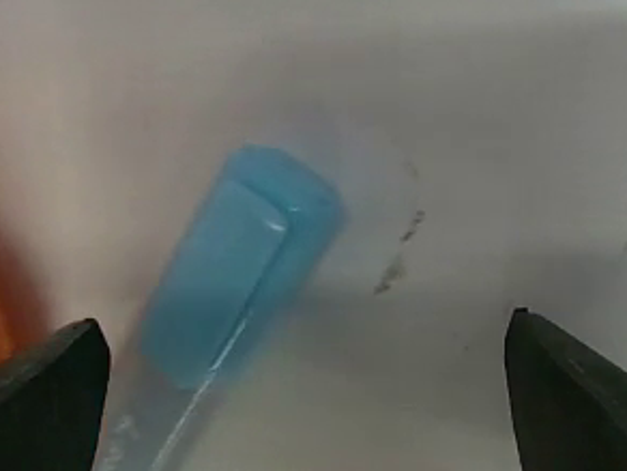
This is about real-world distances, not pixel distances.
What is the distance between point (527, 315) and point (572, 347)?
2.0 cm

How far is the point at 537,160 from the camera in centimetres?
14.6

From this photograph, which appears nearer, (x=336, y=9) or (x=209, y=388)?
(x=336, y=9)

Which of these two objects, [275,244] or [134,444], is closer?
[275,244]

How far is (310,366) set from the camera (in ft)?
0.56

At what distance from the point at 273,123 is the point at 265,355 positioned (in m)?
0.05

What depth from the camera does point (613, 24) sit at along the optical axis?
13.8 cm

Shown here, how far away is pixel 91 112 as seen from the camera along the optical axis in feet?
0.57

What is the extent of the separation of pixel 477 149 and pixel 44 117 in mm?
91

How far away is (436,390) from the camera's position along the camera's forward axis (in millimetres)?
162

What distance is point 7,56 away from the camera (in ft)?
0.59

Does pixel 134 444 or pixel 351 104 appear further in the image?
pixel 134 444

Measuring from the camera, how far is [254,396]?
0.18 meters

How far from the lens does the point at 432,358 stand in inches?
6.34

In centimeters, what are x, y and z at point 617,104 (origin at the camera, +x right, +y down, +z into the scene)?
(5.1, -2.2, 14.0)

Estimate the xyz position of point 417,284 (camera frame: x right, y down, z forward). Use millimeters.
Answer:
(20, 9, 159)

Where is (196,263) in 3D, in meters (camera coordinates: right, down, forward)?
(-0.022, 0.005, 0.163)

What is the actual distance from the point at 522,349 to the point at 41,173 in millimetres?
108

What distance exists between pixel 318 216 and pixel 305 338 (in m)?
0.03

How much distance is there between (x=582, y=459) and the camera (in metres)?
0.10

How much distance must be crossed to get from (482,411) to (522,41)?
6.8 cm
